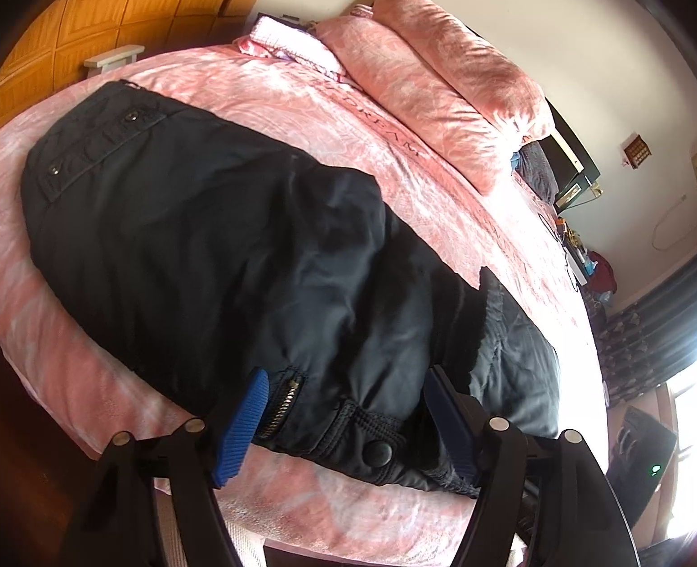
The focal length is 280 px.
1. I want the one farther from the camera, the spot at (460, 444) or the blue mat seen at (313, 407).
Not in this picture
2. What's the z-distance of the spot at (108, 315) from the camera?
~11.2 centimetres
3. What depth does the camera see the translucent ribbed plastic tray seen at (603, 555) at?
Not found
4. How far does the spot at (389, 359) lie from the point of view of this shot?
~18.1 centimetres
